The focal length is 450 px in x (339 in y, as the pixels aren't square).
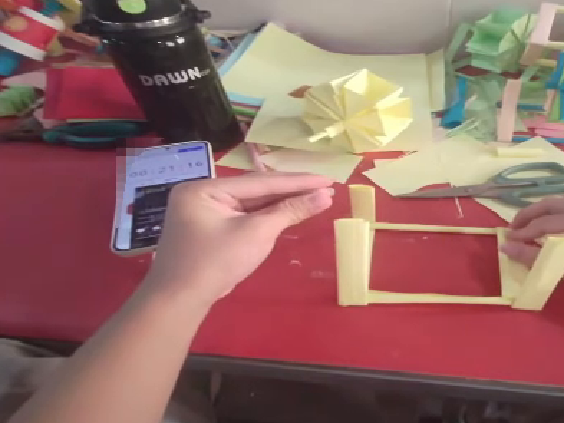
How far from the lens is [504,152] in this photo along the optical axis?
0.442 m

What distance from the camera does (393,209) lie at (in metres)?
0.413

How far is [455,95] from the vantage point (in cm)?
53.9

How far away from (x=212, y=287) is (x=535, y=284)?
0.205m

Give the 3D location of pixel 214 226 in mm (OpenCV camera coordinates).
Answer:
(-36, 10, 285)

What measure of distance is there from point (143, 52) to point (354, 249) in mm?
313

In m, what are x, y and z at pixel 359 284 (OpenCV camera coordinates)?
(0.055, 0.068, 0.319)

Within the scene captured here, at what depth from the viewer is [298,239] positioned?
0.407 metres

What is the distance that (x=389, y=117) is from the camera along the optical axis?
0.449m

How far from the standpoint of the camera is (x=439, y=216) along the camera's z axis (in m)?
0.392

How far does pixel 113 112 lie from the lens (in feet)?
2.002

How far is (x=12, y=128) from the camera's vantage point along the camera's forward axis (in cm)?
62.8

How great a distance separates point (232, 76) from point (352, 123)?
0.820 ft

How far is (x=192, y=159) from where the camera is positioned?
46.0 centimetres

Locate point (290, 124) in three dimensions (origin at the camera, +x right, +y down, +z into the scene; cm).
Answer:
(1.2, -13.6, 53.7)

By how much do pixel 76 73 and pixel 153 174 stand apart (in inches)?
9.83

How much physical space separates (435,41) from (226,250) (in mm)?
550
